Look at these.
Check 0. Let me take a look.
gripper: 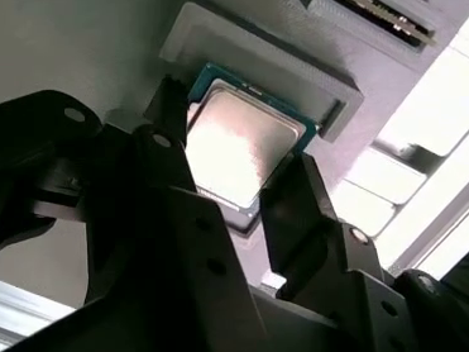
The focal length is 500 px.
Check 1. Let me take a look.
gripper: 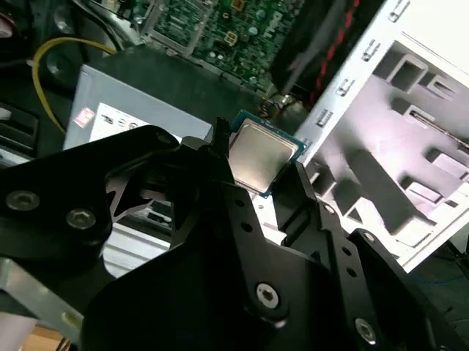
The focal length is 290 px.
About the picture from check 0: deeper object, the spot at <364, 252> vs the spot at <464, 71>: The spot at <464, 71>.
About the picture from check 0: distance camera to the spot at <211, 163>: 15cm.
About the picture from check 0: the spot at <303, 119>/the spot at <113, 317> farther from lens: The spot at <303, 119>.
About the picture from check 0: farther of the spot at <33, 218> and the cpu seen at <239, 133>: The cpu seen at <239, 133>.
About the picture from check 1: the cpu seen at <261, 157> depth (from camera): 15cm.
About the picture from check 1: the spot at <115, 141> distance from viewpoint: 10cm.
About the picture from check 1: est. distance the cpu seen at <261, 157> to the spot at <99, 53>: 27cm.
